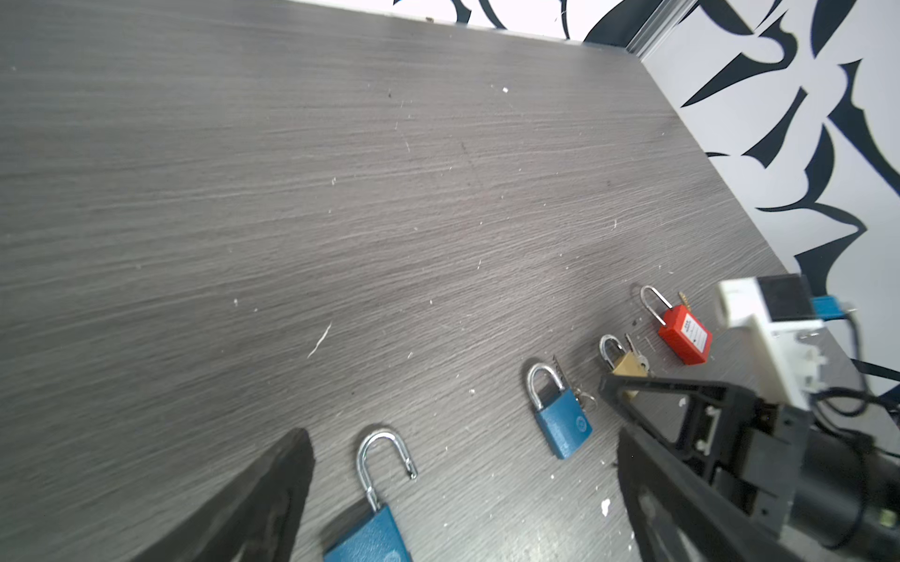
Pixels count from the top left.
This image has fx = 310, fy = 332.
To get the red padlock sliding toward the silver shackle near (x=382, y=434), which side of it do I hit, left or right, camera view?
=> Right.
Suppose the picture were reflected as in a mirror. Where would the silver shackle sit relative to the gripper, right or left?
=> Right.
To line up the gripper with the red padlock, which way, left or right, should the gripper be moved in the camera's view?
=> Right.
